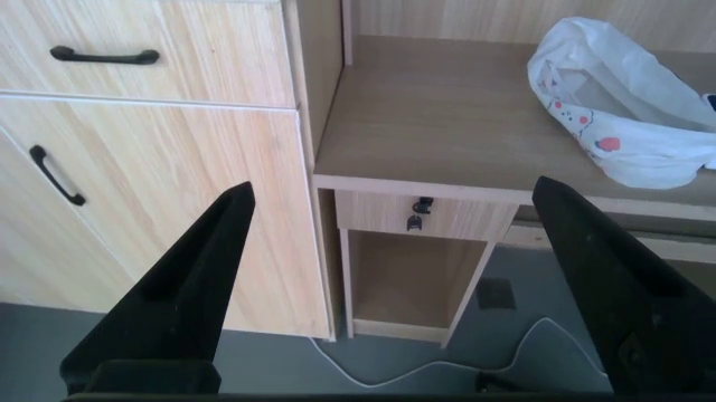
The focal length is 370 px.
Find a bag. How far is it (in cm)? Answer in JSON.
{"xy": [612, 93], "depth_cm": 64.2}
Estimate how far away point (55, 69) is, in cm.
45.0
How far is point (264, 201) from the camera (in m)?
0.603
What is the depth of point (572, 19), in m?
0.658
